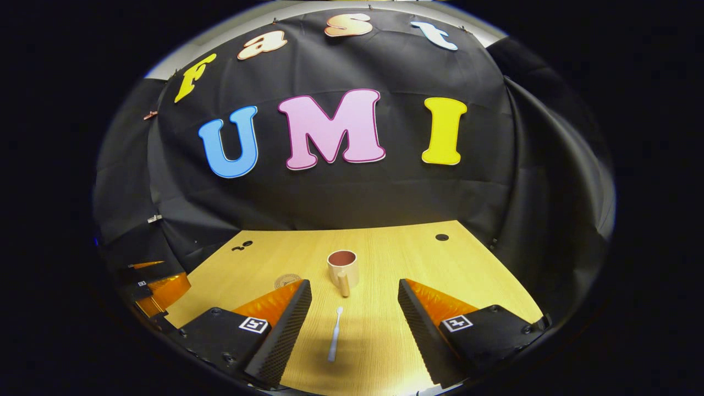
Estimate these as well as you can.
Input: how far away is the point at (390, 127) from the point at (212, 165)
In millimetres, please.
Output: ~702 millimeters
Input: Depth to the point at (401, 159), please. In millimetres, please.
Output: ~541 millimeters
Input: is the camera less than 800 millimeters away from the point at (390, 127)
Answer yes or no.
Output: yes
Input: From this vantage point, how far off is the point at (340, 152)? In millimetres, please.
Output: ~533 millimeters
